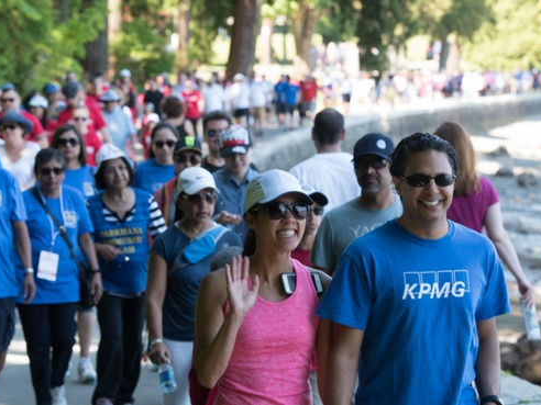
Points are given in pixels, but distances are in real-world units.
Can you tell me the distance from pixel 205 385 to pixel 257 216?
2.05 ft

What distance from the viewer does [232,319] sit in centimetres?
440

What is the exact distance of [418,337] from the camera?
4304 mm

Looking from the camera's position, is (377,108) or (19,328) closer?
(19,328)

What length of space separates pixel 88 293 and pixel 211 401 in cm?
349

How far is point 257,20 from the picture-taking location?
38292 mm

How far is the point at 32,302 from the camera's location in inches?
308

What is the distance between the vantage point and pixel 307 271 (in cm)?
471

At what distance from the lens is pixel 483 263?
440cm

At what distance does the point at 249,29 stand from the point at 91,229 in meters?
29.7

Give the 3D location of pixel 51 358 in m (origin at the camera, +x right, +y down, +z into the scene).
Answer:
(-1.38, 0.98, 8.48)

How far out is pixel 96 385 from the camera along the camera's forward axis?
28.6 ft

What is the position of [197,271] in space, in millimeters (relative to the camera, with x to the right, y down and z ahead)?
(-362, 343, 6706)

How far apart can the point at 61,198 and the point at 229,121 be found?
2.01 metres

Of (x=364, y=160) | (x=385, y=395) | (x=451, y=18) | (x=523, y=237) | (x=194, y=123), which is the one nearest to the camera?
(x=385, y=395)

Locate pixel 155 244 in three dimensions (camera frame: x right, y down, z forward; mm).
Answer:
(-572, 208, 6734)

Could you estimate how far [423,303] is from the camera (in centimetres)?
428

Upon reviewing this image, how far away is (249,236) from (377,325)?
2.39 feet

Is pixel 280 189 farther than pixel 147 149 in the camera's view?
No

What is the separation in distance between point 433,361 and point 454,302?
20 centimetres

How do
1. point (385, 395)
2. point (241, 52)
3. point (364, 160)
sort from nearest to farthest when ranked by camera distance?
point (385, 395) → point (364, 160) → point (241, 52)

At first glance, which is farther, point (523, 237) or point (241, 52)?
point (241, 52)

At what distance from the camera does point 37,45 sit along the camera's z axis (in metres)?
25.4
